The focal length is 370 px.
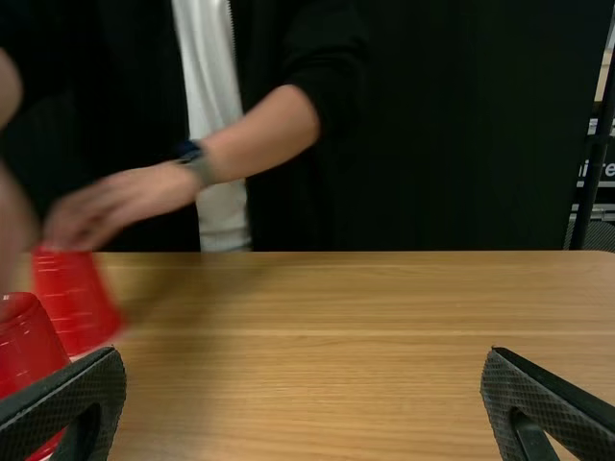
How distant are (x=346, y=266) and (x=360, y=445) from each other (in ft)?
1.040

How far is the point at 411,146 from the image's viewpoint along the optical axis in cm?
78.5

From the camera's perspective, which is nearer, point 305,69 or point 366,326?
point 366,326

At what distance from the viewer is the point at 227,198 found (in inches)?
25.65

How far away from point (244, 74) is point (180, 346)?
411 mm

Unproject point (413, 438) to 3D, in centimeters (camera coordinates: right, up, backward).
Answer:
(9.0, -16.6, -29.7)

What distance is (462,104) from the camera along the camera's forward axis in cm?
76.7

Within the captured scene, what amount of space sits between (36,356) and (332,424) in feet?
0.804

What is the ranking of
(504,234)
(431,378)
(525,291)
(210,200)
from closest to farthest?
(431,378) < (525,291) < (210,200) < (504,234)

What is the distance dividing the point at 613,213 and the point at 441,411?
2238 millimetres

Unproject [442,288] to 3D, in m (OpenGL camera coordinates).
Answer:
(0.195, -0.078, -0.514)

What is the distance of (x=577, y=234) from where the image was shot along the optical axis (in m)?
1.181

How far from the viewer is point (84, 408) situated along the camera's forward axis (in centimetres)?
7.8

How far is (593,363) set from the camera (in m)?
0.369

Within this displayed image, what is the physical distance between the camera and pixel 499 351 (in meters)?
0.088

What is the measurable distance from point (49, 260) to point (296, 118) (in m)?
0.330

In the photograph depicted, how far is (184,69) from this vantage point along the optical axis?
0.573m

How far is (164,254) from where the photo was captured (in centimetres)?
65.4

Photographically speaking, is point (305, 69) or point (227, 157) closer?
point (227, 157)

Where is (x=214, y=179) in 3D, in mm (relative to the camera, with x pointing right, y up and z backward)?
(-107, 66, -461)

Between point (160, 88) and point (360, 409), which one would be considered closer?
point (360, 409)

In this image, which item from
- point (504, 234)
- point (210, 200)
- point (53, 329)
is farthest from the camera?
point (504, 234)

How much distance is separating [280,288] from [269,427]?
0.235m
